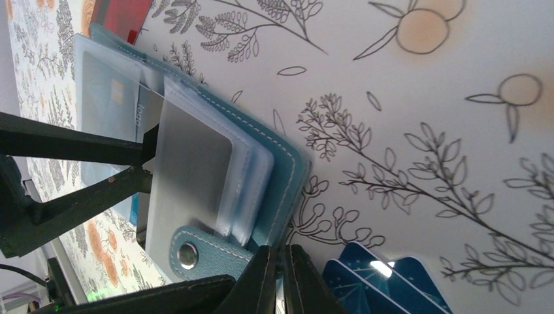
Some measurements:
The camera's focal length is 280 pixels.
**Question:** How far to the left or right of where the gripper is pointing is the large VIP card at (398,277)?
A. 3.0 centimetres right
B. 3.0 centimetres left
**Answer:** A. 3.0 centimetres right

